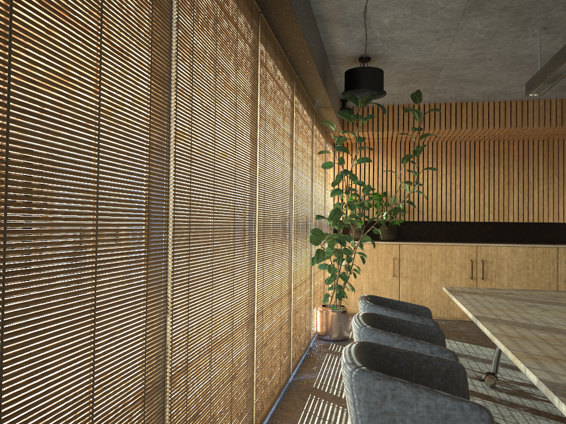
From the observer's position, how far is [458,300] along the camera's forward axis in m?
4.10

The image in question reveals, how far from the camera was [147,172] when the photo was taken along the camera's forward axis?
1.85m

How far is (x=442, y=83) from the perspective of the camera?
6675 millimetres

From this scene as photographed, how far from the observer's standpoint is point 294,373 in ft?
16.7

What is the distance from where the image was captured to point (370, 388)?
2.08m

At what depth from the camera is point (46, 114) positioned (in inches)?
50.7

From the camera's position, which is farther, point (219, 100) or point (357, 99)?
point (357, 99)

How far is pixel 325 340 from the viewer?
654 cm

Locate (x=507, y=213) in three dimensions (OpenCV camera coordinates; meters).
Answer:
(3.91, 0.03, 8.55)

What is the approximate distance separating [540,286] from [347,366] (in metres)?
6.86

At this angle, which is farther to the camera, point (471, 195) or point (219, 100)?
point (471, 195)

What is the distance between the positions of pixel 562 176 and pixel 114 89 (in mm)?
8629

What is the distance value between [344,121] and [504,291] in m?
4.12

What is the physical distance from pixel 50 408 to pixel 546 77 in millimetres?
4588

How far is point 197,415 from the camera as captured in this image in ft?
7.75

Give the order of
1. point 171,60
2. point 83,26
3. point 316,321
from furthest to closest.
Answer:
point 316,321, point 171,60, point 83,26

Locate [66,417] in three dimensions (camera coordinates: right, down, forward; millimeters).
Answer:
(-608, 576, 1375)

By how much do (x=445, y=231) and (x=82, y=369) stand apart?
8.29 meters

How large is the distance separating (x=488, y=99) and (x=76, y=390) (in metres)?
7.47

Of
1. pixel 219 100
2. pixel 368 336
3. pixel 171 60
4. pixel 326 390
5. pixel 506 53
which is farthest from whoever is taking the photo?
pixel 506 53

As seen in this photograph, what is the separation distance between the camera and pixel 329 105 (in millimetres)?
6238

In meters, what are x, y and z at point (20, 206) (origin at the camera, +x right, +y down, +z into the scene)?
(-0.64, -0.01, 1.19)

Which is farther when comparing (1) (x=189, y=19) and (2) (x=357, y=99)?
(2) (x=357, y=99)
